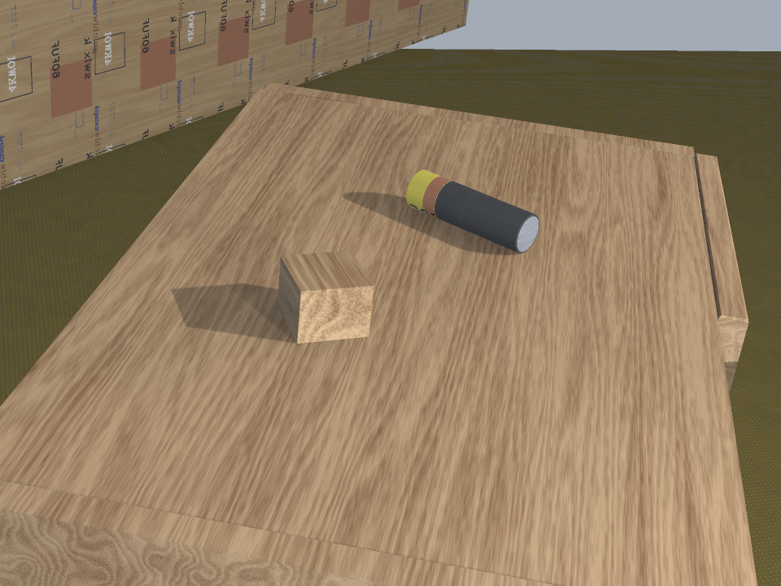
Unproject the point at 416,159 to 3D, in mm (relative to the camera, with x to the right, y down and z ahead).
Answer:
(15, -78, 711)

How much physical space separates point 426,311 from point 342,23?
446.4cm

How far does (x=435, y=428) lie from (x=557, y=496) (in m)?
0.057

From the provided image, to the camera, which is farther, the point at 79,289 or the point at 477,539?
the point at 79,289

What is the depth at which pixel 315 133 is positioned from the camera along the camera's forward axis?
2.397 ft

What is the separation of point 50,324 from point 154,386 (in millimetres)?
2678

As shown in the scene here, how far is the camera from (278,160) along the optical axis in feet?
2.259

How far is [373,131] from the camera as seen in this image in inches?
29.23

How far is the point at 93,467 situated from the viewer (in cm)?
43.2

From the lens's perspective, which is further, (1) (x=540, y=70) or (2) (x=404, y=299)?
(1) (x=540, y=70)

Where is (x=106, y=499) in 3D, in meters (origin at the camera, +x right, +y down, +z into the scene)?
(-0.097, 0.070, 0.417)

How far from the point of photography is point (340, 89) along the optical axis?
4780 mm

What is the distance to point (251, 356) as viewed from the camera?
1.659ft

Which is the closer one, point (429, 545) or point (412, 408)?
point (429, 545)

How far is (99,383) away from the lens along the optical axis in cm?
47.8

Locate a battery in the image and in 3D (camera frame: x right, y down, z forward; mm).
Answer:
(473,211), at (42, -41, 617)

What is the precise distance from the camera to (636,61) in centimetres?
549.5

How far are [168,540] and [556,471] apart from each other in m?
0.146
